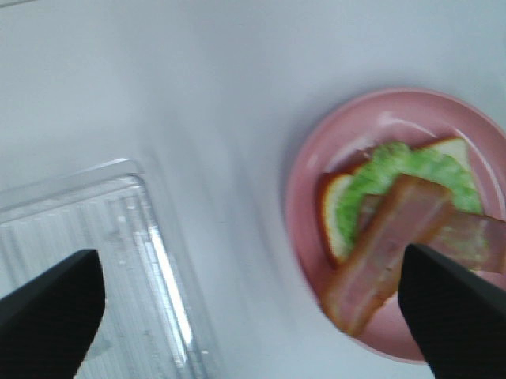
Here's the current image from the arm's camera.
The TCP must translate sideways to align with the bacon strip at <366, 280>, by 0.088m to the right.
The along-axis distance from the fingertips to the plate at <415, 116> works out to 0.213m.
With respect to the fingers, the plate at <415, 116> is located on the right.
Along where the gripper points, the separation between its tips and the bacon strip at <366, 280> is 0.143m.
